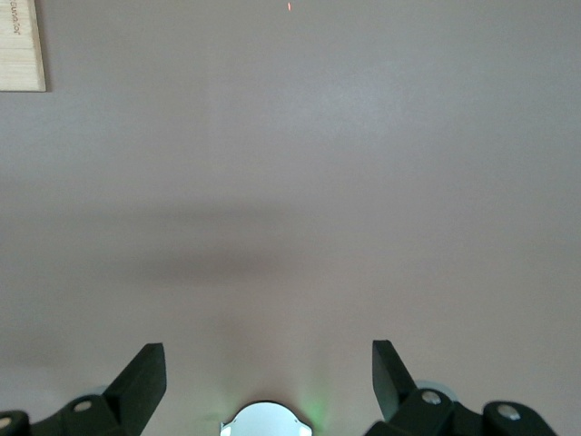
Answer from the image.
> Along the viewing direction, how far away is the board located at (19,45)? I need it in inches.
22.8 inches
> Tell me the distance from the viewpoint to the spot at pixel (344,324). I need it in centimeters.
67.7 centimeters
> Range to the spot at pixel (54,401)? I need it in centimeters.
71.8 centimeters
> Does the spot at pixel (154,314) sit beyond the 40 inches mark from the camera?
no
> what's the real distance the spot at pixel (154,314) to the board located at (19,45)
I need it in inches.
20.3 inches
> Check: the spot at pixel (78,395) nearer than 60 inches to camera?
yes
